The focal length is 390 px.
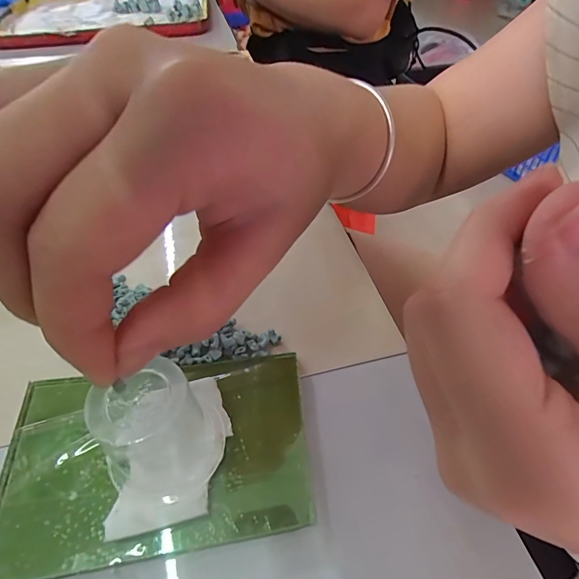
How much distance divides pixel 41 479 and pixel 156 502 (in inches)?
1.63

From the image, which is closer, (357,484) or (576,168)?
(357,484)

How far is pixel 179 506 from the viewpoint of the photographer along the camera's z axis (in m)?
0.12

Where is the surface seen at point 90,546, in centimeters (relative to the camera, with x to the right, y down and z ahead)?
(-5.9, 7.8, 11.4)

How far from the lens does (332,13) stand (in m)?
0.58

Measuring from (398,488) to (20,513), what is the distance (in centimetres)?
12.2

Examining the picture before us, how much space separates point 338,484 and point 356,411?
2.8cm

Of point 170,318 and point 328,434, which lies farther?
point 328,434

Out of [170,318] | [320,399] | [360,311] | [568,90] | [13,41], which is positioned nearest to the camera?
[170,318]

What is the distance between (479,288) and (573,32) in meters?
0.20

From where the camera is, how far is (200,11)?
521 mm

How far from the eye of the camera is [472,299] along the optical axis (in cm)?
8.0

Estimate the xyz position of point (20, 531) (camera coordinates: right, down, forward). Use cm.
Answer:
(-8.2, 7.5, 11.7)

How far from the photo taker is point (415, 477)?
5.16 inches

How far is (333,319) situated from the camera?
17.1cm

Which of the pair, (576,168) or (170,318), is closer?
(170,318)

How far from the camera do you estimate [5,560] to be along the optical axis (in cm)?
11.2

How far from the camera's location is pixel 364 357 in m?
0.16

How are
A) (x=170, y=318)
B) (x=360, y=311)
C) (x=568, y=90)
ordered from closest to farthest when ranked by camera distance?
1. (x=170, y=318)
2. (x=360, y=311)
3. (x=568, y=90)

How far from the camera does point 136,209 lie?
8.1cm

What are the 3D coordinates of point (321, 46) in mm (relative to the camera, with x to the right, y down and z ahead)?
(57, -417, 701)

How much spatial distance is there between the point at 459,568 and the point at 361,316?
9.5 cm
